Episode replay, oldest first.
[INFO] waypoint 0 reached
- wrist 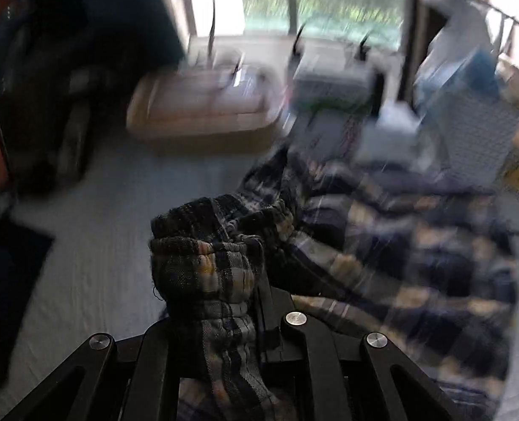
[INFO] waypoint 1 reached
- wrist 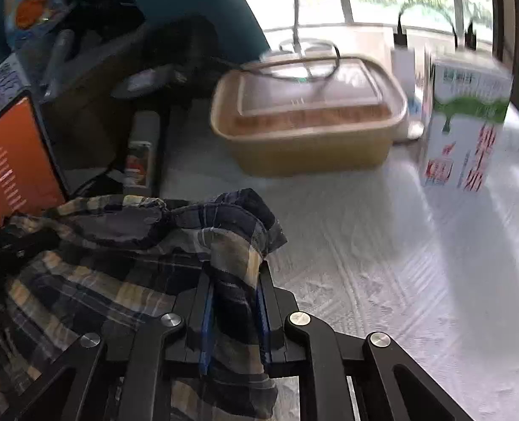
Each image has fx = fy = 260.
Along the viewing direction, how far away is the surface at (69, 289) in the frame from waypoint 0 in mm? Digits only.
174
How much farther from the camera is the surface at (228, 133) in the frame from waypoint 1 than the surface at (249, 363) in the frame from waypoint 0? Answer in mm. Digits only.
114
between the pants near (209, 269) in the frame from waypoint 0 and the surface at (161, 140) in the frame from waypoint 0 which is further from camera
surface at (161, 140) in the frame from waypoint 0
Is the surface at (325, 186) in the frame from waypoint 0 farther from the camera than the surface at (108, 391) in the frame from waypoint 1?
yes
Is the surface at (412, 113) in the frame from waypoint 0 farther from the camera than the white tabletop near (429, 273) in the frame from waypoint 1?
yes
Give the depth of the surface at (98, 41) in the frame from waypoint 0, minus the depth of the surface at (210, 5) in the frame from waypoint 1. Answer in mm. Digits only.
40
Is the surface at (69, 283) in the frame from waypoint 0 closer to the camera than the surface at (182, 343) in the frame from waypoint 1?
no
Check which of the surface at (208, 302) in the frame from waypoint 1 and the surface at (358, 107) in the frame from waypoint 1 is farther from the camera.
surface at (358, 107) in the frame from waypoint 1
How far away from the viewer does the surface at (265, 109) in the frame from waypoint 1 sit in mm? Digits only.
187
